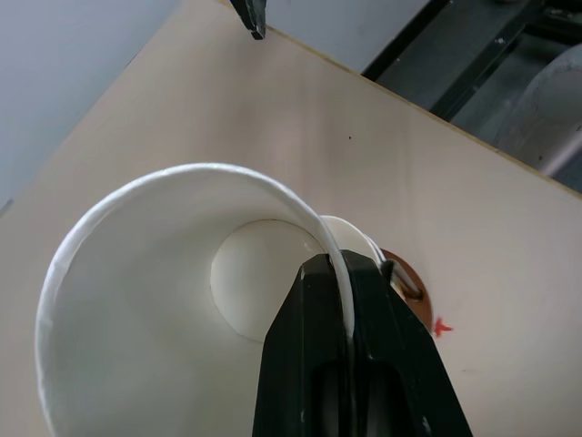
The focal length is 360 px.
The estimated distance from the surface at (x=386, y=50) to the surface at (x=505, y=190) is 88.6 centimeters.
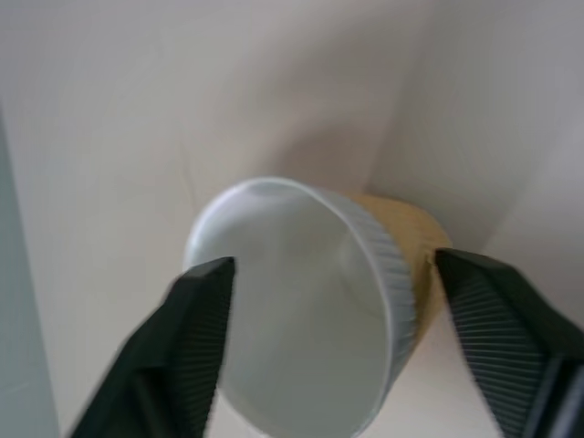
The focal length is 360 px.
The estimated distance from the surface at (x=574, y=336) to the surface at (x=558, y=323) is 0.3 centimeters.
